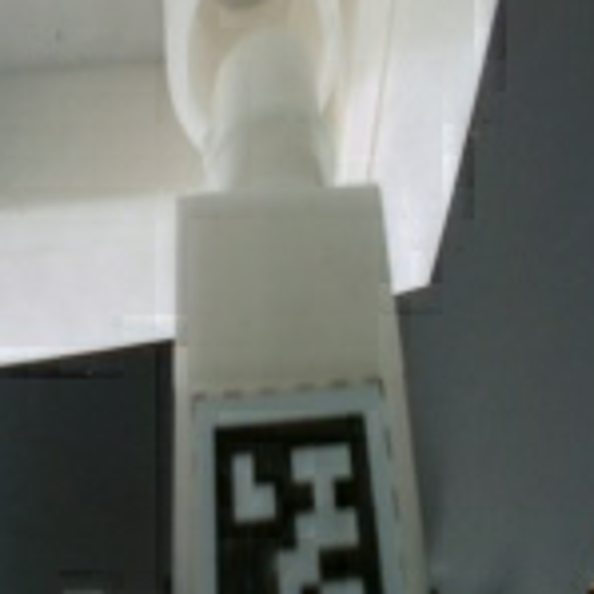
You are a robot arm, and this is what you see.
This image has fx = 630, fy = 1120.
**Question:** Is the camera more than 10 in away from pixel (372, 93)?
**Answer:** No.

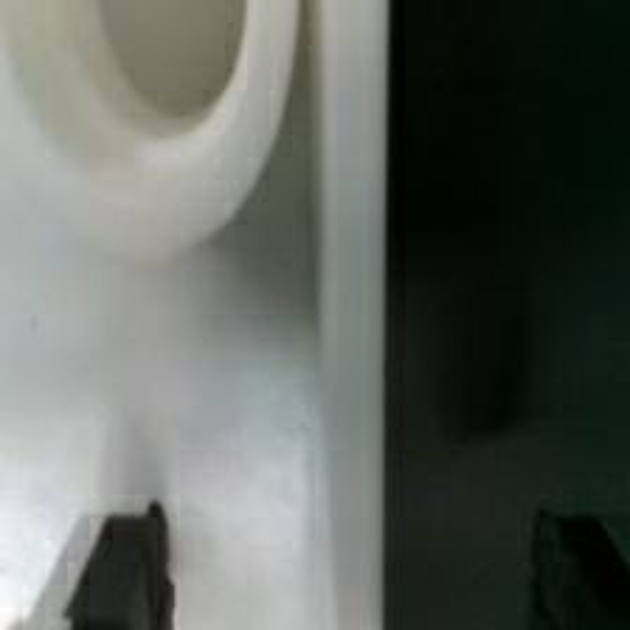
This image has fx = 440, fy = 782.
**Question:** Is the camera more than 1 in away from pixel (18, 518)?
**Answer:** Yes.

